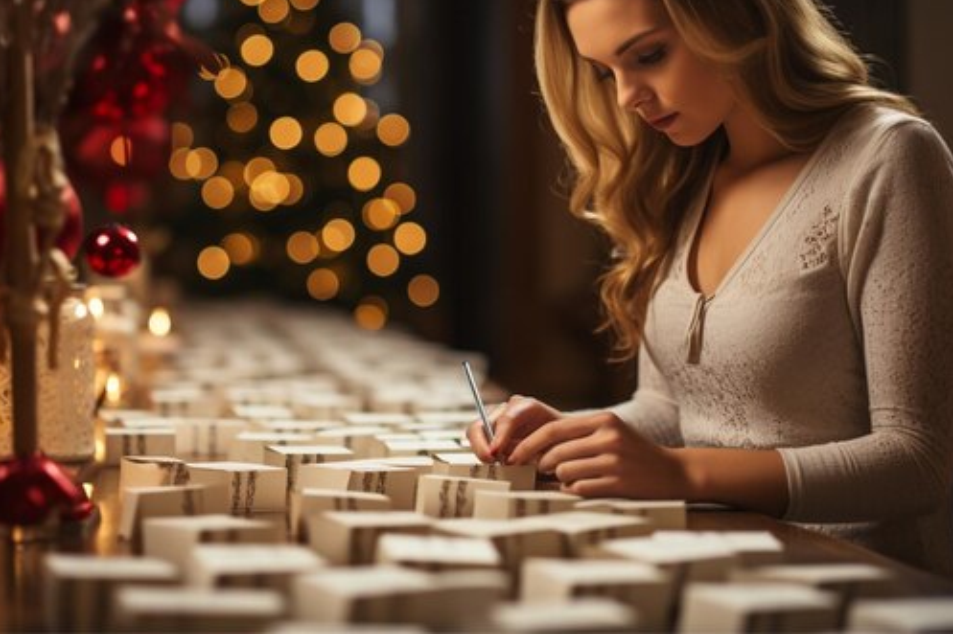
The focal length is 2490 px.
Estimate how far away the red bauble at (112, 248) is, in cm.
211.2
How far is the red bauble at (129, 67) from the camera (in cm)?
184.3
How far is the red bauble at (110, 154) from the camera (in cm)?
265.3
